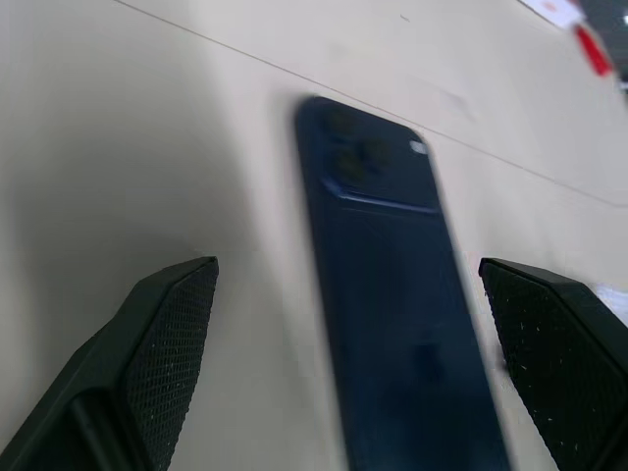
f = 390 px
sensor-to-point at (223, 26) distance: 14.4 cm.
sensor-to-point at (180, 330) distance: 7.4 cm.
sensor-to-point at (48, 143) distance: 9.6 cm.
